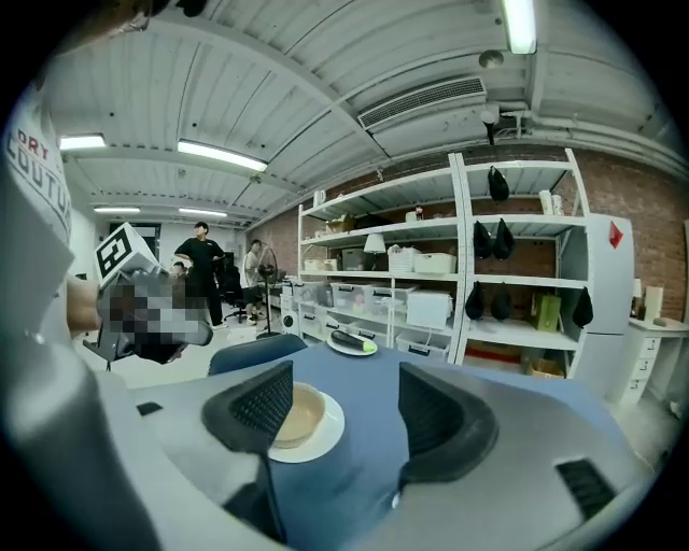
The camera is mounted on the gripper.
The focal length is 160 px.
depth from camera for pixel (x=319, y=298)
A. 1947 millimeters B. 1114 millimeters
A
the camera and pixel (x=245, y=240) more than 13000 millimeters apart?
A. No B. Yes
A
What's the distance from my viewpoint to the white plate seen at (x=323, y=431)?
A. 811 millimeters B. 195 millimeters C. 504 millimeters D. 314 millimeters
B
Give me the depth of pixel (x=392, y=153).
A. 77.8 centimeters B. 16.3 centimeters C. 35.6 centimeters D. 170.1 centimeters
D
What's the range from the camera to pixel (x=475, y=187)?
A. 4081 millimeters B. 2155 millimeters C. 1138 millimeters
C
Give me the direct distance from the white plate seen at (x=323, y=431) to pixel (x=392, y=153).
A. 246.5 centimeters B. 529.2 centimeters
A
